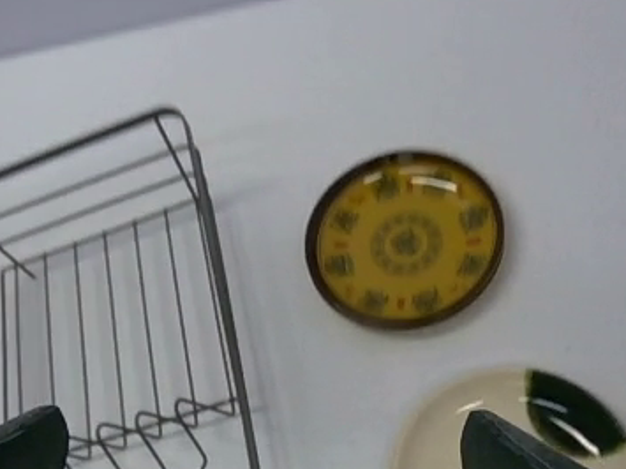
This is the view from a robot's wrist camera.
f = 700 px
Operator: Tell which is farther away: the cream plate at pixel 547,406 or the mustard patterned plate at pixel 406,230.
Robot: The mustard patterned plate
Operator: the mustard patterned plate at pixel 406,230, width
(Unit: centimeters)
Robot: 14.9 centimeters
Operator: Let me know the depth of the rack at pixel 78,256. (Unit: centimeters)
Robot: 63.5 centimeters
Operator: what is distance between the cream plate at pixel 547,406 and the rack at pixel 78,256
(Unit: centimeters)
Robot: 42.2 centimeters
